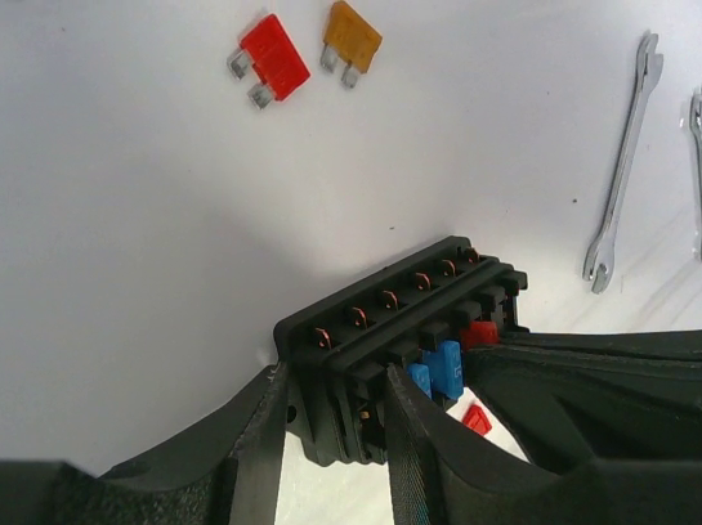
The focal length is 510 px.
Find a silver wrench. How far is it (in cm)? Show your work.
Location: (599, 264)
Edge pixels: (593, 291), (655, 34)
Span in the image = √((655 - 593)² + (291 - 34)²) = 264 px
Actual span ≈ 16.0 cm
Depth = focal length · actual span / span in the image = 510 · 16.0 / 264 = 30.9 cm
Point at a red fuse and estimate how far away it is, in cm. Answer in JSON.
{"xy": [267, 50], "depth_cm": 13.4}
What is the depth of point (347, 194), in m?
0.165
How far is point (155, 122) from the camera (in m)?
0.121
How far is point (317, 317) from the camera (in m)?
0.153
